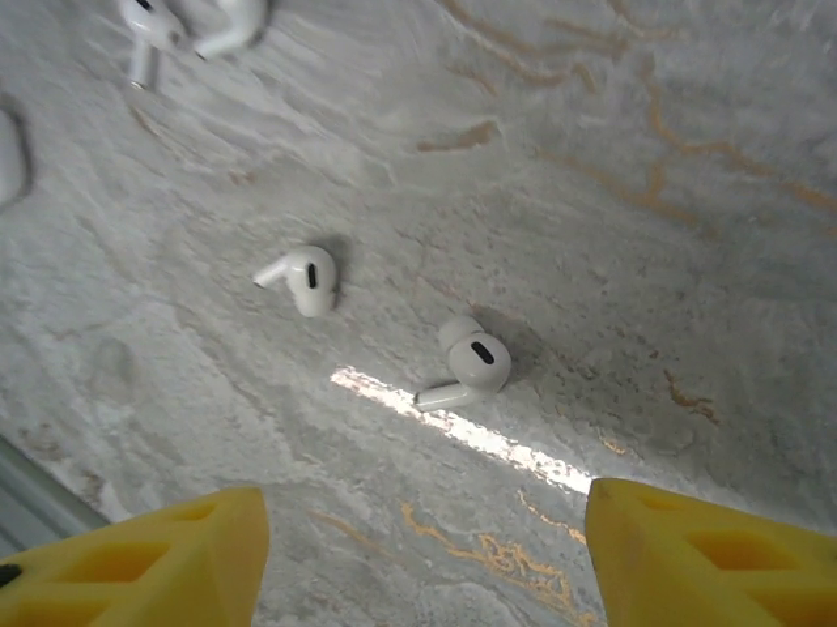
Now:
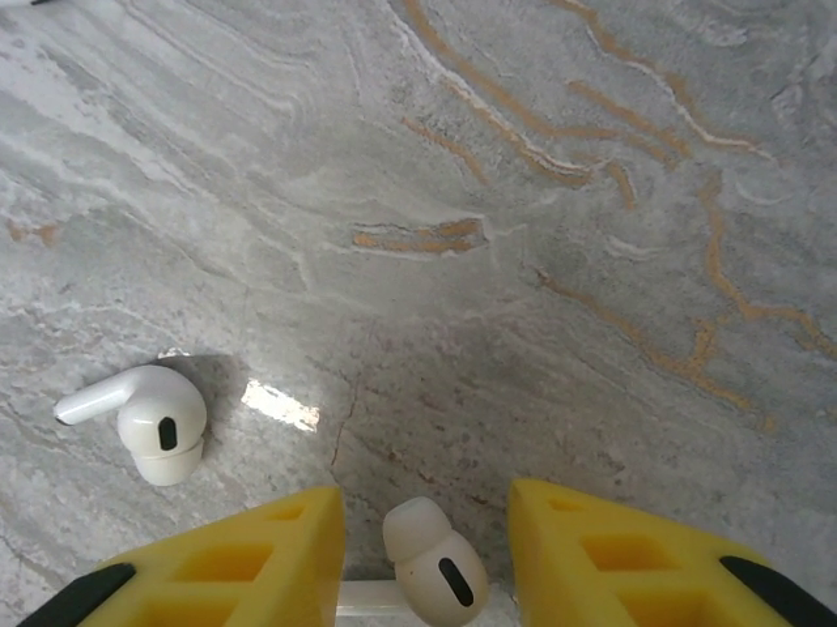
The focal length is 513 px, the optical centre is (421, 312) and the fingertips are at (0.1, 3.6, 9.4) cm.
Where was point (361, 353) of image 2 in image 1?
[427, 222]
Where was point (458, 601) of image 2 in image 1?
[483, 361]
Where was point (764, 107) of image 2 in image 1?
[678, 4]
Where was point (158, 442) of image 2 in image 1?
[307, 281]
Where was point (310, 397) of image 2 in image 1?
[397, 257]
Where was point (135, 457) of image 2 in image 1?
[295, 299]
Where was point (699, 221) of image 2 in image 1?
[641, 92]
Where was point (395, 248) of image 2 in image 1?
[444, 149]
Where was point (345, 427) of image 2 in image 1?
[419, 275]
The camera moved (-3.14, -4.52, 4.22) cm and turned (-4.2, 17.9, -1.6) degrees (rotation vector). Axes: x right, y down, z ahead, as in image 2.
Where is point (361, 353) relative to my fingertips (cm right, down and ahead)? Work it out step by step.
Match in image 1: (427, 222)
Lens distortion: small
With the camera's turn undone = (427, 222) rotated by (4.2, -17.9, 1.6) degrees = (264, 175)
Disparity in y = 175 − 353 = -178 px
Pixels from centre = 175 − 312 = -137 px
Depth = (focal length × move down − pixels from centre × move ahead) ÷ disparity = (513 × (-4.52) − (-137) × 4.22) ÷ (-178) = (-2318.76 − (-578.14)) ÷ (-178) = -1740.62 ÷ (-178) = 9.8 cm
Right of the camera = (x − centre x) × depth ÷ focal length = (361 − 421) × 9.8 ÷ 513 = -1.1 cm
Down from the camera = (y − centre y) × depth ÷ focal length = (353 − 312) × 9.8 ÷ 513 = 0.8 cm
Offset = (right, down, depth) − fingertips = (-1.1, 0.8, 9.8) − (0.1, 3.6, 9.4) = (-1.2, -2.8, 0.4) cm
Between the fingers? no
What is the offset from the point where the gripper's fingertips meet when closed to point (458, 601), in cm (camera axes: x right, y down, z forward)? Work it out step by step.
Match in image 1: (483, 361)
Lens distortion: small
With the camera's turn undone = (483, 361) rotated by (4.2, -17.9, 1.6) degrees = (320, 323)
Disparity in y = 323 − 601 = -278 px
Pixels from centre = 323 − 312 = 11 px
Depth = (focal length × move down − pixels from centre × move ahead) ÷ disparity = (513 × (-4.52) − 11 × 4.22) ÷ (-278) = (-2318.76 − 46.42) ÷ (-278) = -2365.18 ÷ (-278) = 8.5 cm
Right of the camera = (x − centre x) × depth ÷ focal length = (458 − 421) × 8.5 ÷ 513 = 0.6 cm
Down from the camera = (y − centre y) × depth ÷ focal length = (601 − 312) × 8.5 ÷ 513 = 4.8 cm
Offset = (right, down, depth) − fingertips = (0.6, 4.8, 8.5) − (0.1, 3.6, 9.4) = (0.5, 1.2, -0.9) cm
Between the fingers? yes
